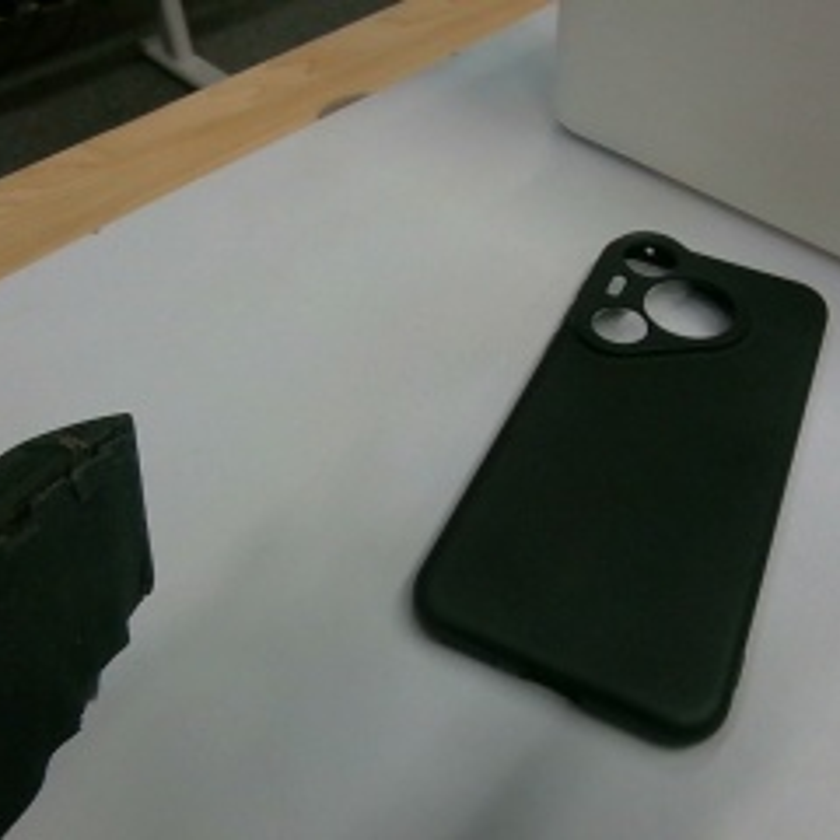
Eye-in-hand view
The black phone case — depth?
The image puts the black phone case at a depth of 0.185 meters.
From this photo, how wide is the black phone case?
Measured across, the black phone case comes to 0.075 meters.
